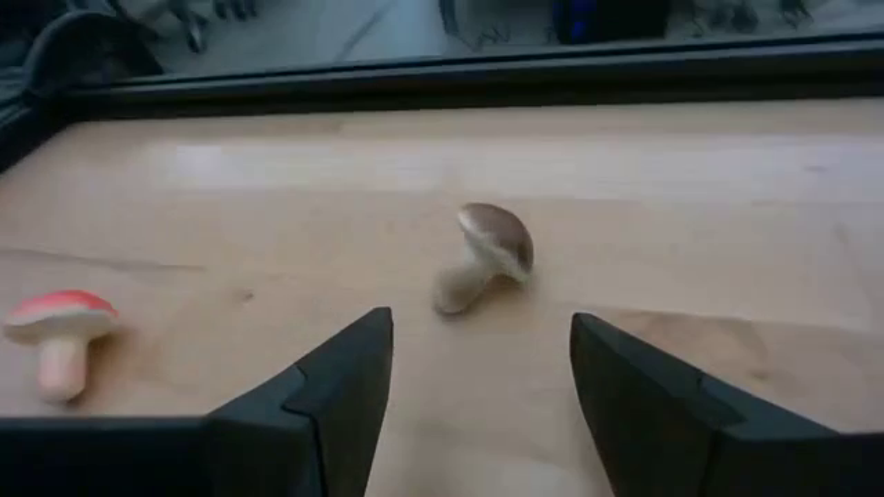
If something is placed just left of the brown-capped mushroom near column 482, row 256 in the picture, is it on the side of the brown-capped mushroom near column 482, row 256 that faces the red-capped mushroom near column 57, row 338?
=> yes
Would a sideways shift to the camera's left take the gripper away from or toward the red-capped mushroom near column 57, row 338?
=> toward
